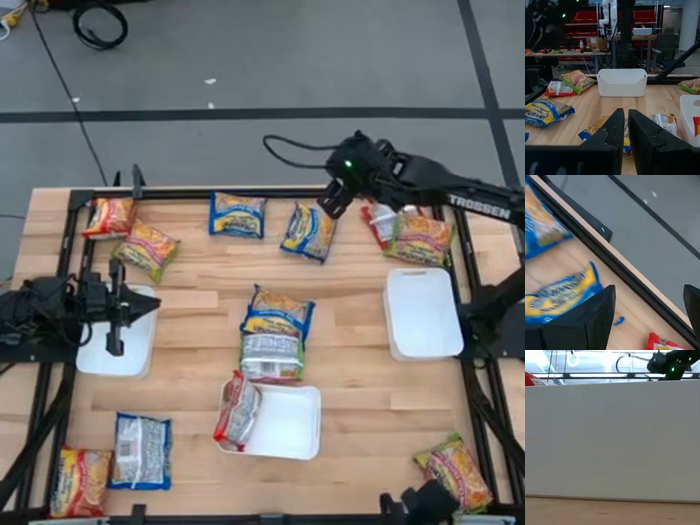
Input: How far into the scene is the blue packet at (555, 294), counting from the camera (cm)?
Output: Approx. 26.9 centimeters.
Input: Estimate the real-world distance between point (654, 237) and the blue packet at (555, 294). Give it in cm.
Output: Approx. 132.8 centimeters.
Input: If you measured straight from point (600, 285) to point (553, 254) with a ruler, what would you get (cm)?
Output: Approx. 11.1 centimeters.
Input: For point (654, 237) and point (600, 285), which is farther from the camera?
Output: Point (654, 237).
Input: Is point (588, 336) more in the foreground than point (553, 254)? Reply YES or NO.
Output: YES.
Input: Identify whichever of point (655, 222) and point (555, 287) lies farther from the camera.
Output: Point (655, 222).
